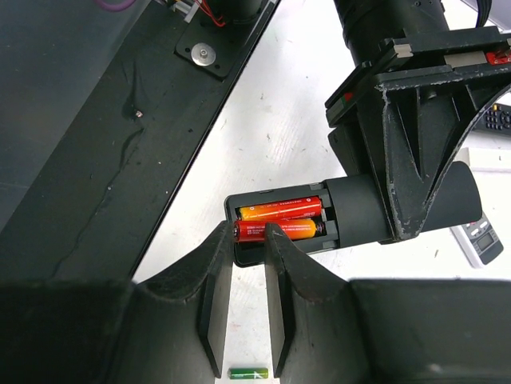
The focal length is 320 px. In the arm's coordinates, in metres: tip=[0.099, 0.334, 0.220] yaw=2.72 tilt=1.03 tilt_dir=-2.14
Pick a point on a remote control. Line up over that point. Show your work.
Remote control: at (481, 246)
Where the gripper would land: (243, 230)
Error right in the image ≈ 0.376 m
Error up in the image ≈ -0.017 m
Image right, in the arm's axes = (cos(yaw), sin(yaw)) = (cos(2.72), sin(2.72)) = (-0.912, 0.409)
Image up, in the arm's axes = (-sin(yaw), cos(yaw)) = (-0.409, -0.912)
Move = error right × image right + error up × image up = 0.376 × (-0.912, 0.409) + (-0.017) × (-0.409, -0.912) = (-0.336, 0.169) m
Target = tip + move = (0.099, 0.334) + (-0.336, 0.169) = (-0.237, 0.503) m
Length of the move = √((-0.336)² + 0.169²) = 0.376 m
Lined up already (within 0.02 m)? 0.376 ≥ 0.02, so no
